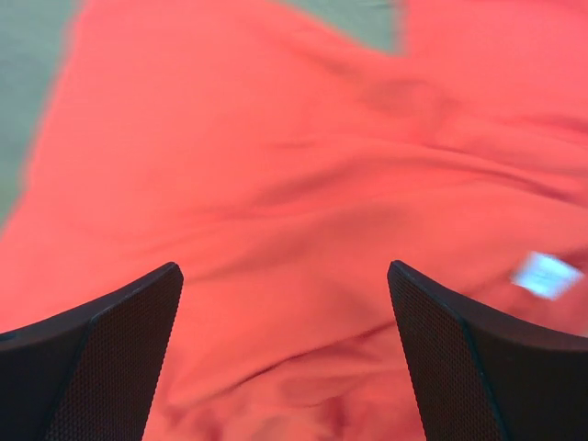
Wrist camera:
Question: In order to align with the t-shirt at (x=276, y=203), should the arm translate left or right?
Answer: left

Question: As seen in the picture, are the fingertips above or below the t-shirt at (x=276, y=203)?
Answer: below

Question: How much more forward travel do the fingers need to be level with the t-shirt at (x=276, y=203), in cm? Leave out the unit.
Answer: 12.2

